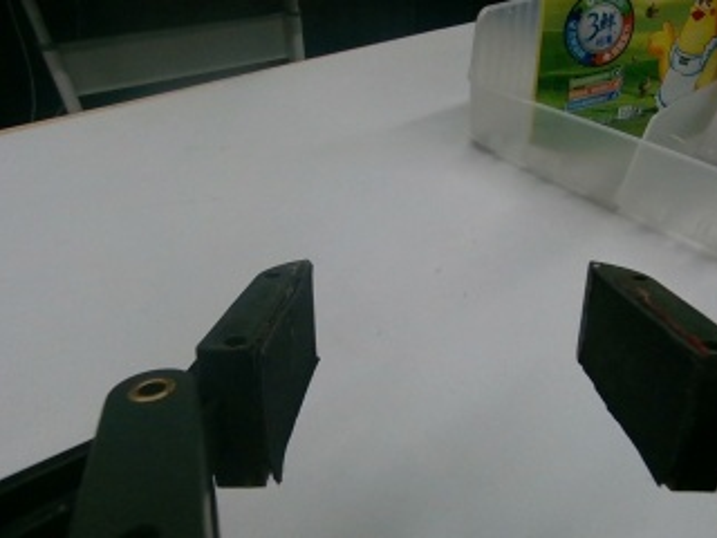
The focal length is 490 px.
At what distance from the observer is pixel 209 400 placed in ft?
0.229

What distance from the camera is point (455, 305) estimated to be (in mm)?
244

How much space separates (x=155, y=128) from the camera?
40.1 centimetres

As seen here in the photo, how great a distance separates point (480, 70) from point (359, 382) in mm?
249

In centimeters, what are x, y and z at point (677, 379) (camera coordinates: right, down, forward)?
(4.8, 1.7, 6.9)

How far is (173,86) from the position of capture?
64.05 inches

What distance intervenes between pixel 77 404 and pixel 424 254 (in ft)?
0.585

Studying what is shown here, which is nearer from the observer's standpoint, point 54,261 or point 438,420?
point 438,420

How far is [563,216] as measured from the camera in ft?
0.985

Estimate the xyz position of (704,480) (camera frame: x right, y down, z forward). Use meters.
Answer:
(0.053, 0.033, 0.070)

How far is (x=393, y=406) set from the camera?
20.2 cm

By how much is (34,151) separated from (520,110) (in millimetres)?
349

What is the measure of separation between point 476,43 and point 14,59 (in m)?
1.596

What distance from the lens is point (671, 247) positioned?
0.274m

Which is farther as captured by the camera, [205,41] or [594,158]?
[205,41]

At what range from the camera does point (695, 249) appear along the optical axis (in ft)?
0.892
